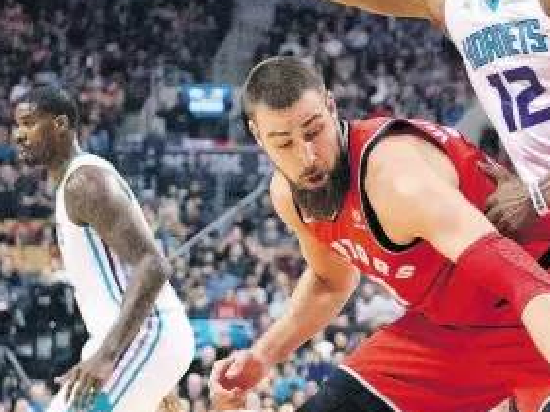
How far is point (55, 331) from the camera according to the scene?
20.4 meters

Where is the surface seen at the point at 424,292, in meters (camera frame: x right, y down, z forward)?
(0.35, 0.20, 4.32)

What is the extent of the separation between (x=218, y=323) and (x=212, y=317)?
0.54 meters

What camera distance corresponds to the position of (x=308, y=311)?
4.74 meters

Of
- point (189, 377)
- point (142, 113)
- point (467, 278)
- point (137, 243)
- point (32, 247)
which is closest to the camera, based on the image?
point (467, 278)

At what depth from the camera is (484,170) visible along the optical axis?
4.40 m

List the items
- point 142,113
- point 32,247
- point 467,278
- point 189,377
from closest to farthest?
point 467,278
point 189,377
point 32,247
point 142,113

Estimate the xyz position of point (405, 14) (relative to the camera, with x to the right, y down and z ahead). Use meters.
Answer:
(0.37, -0.54, 5.21)

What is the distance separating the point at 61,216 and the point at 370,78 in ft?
71.0

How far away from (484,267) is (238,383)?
0.99 meters

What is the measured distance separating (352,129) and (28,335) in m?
16.5

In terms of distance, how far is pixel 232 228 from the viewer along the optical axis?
942 inches

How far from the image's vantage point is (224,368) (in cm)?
465

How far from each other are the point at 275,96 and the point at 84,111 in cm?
2329

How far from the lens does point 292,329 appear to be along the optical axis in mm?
4733

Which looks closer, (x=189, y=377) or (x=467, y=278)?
(x=467, y=278)

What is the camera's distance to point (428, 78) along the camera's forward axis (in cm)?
2787

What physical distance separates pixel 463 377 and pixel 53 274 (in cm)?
1712

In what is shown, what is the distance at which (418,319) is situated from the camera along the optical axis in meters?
4.49

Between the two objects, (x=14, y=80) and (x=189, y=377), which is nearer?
(x=189, y=377)

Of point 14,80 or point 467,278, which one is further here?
point 14,80

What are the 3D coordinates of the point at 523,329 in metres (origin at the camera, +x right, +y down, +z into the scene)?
(0.59, 0.29, 4.36)

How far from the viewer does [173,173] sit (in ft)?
81.7
